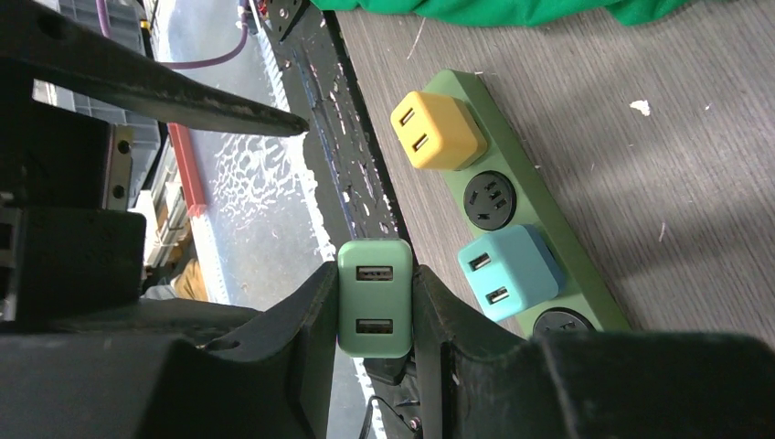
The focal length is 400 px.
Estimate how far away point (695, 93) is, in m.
0.183
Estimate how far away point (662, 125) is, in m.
0.195
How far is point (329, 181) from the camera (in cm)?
41.6
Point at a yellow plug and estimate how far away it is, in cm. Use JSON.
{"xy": [442, 141], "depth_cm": 20.7}
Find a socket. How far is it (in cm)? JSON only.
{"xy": [488, 194], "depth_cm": 23.9}
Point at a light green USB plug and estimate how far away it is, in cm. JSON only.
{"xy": [372, 260], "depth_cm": 13.3}
